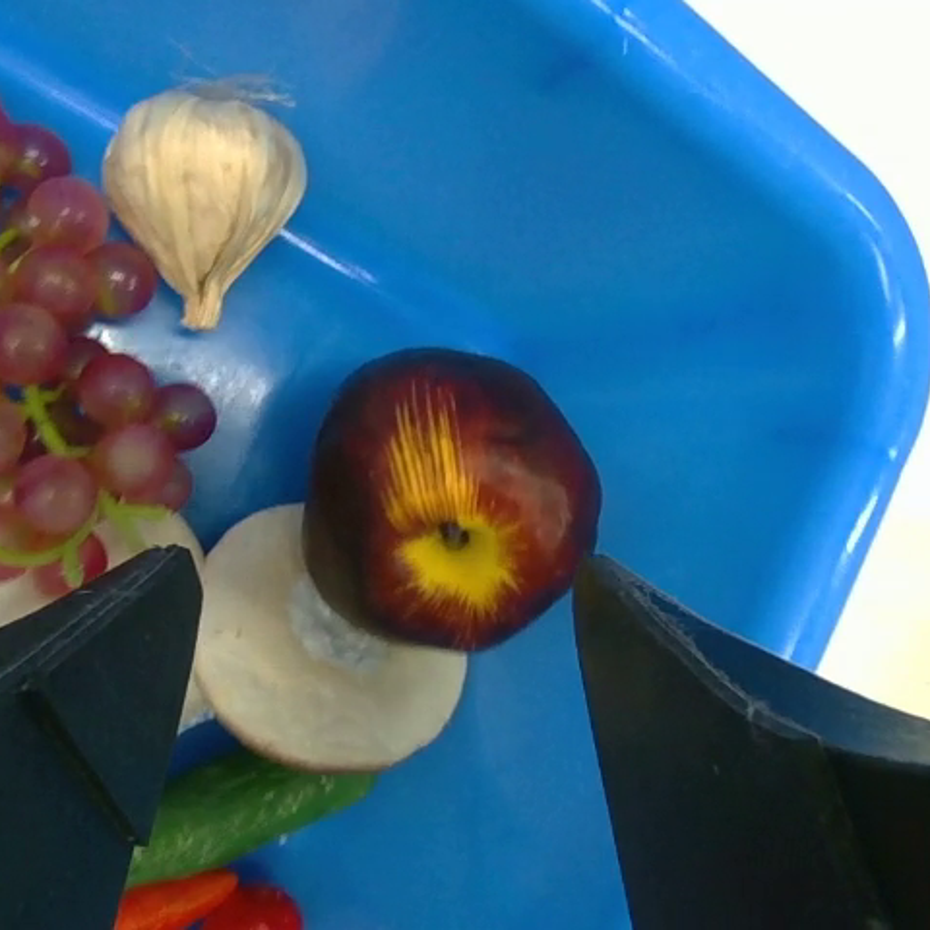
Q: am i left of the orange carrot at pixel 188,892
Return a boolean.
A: False
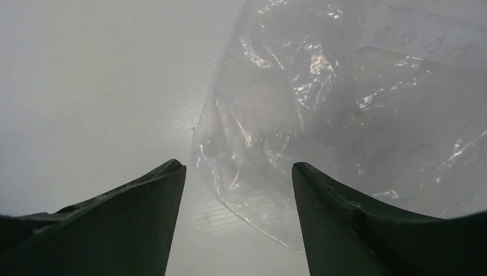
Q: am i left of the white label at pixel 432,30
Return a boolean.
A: True
